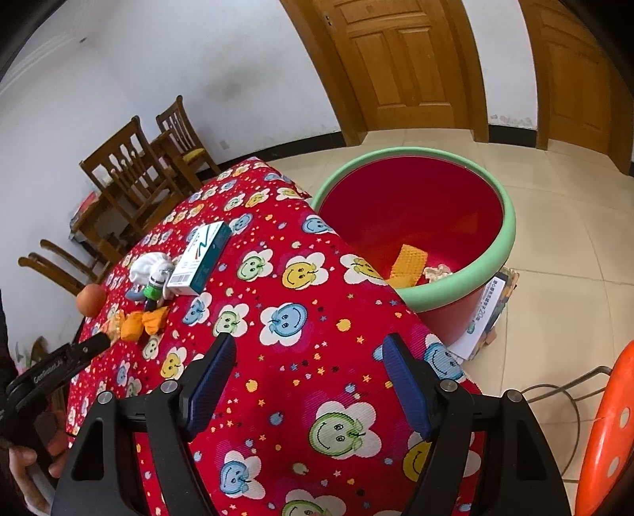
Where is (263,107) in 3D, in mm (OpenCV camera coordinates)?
(-360, -1227, 1515)

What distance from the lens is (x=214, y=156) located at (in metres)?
2.11

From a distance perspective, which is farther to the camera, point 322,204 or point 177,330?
point 322,204

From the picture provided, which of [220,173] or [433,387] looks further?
[220,173]

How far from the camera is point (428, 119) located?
4.299ft

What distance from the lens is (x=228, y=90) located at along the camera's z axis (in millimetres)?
1439

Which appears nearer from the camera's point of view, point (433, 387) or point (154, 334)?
point (433, 387)

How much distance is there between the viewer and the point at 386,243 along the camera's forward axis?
429mm

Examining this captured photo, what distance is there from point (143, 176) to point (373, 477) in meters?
1.46

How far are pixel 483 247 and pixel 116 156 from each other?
1.42 meters

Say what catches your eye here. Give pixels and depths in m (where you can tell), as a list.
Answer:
- orange wrapper (408, 264): 0.435 m
- orange stool (606, 437)
- tissue (438, 272): 0.404 m

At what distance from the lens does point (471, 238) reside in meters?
0.31

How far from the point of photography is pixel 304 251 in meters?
0.21

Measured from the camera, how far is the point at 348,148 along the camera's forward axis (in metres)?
1.54

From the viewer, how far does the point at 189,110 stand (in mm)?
1687

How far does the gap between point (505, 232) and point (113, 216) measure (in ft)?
7.96

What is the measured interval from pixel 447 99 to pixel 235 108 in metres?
1.58

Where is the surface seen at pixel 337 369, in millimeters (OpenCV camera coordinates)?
(15, 57, 134)
